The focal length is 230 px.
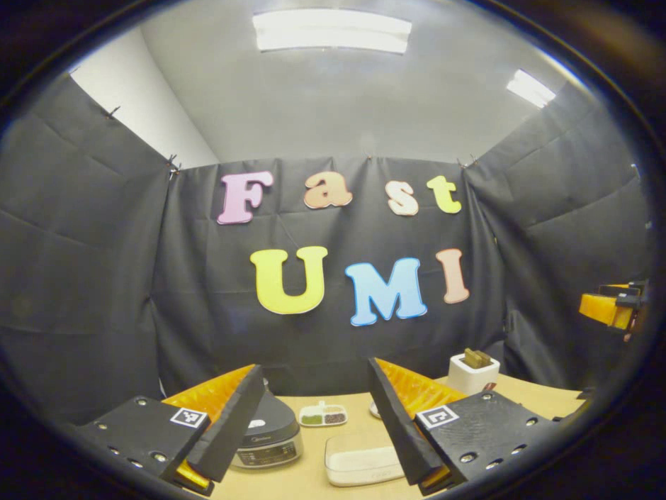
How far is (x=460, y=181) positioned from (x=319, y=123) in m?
1.949

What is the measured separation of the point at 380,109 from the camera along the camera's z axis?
204.3 centimetres

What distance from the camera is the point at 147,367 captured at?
25.07 inches

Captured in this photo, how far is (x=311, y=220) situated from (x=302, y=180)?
28.5 centimetres

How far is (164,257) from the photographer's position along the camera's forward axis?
3.018ft

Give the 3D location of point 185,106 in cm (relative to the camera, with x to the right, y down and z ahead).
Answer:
(-188.7, -219.2, 191.9)

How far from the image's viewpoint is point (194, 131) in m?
2.278

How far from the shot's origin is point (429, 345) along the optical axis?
896 mm

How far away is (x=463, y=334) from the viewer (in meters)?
0.880

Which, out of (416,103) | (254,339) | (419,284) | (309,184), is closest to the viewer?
(254,339)

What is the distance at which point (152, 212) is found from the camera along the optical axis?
947mm

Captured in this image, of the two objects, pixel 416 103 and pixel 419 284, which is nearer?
pixel 419 284

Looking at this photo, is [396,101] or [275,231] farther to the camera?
[396,101]

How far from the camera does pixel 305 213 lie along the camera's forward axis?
108.0cm

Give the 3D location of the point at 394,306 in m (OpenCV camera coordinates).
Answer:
(0.275, 0.284, 0.950)

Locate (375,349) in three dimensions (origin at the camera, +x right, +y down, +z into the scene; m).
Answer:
(0.190, 0.488, 0.887)

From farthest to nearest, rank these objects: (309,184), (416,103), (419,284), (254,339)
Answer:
(416,103)
(309,184)
(419,284)
(254,339)

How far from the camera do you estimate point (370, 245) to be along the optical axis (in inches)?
40.78

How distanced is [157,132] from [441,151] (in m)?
3.418

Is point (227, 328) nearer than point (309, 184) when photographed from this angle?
Yes

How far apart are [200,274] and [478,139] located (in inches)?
127.92

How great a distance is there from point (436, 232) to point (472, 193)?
17.00 inches

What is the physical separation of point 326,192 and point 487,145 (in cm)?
262.1
